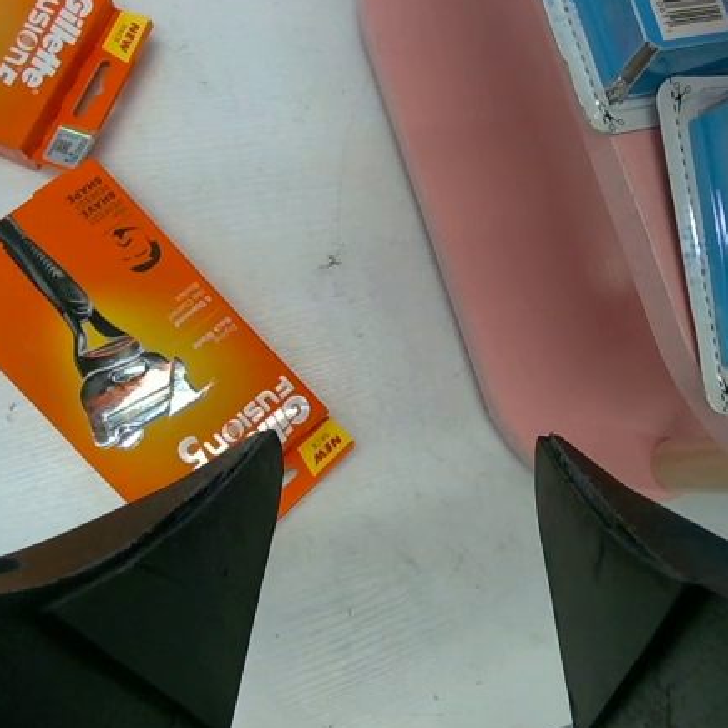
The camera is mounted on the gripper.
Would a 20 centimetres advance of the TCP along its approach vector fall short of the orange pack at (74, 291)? No
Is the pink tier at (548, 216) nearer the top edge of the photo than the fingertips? Yes
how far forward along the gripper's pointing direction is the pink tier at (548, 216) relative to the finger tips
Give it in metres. About 0.231 metres
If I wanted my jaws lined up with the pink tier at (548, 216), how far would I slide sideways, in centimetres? 6.9 centimetres right
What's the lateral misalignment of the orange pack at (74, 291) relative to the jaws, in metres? 0.171 metres left
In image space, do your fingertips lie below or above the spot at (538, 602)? Above
